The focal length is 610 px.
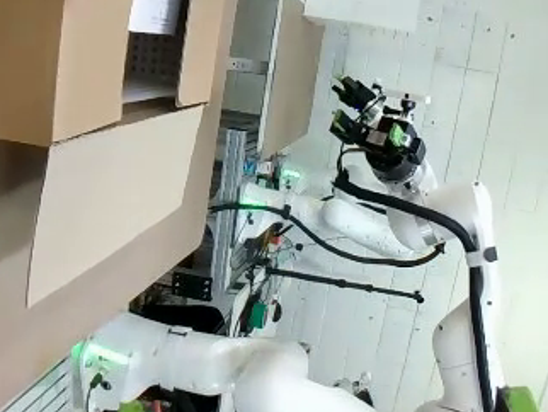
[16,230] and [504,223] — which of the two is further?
[504,223]

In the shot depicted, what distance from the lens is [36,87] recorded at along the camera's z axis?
0.384m

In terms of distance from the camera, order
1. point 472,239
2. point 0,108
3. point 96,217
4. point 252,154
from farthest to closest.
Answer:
point 252,154, point 472,239, point 96,217, point 0,108

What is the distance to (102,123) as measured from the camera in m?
0.456

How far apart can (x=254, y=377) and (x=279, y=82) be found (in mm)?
1330

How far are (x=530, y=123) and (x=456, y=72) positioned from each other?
51.8 centimetres

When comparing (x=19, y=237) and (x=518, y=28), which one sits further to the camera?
(x=518, y=28)

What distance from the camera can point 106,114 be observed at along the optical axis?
0.460 metres

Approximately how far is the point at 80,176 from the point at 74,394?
2.254ft

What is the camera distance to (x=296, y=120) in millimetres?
2578

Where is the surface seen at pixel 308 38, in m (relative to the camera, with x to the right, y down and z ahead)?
(0.143, -0.701, 2.499)

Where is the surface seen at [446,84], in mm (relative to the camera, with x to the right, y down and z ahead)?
(977, -700, 3360)

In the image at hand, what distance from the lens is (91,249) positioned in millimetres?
517

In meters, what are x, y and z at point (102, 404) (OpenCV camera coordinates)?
(-0.313, 0.356, 1.047)

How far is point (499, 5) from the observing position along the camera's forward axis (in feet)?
10.512

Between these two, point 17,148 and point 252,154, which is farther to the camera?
point 252,154

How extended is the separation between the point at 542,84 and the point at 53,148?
337.4cm

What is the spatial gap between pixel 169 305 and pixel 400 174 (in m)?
1.613

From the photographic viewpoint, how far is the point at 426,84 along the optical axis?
3386 mm

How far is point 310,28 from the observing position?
2.458m

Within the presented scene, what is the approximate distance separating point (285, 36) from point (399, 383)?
98.07 inches

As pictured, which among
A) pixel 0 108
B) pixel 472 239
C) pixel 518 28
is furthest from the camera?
pixel 518 28

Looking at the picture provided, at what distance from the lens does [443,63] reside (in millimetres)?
3341
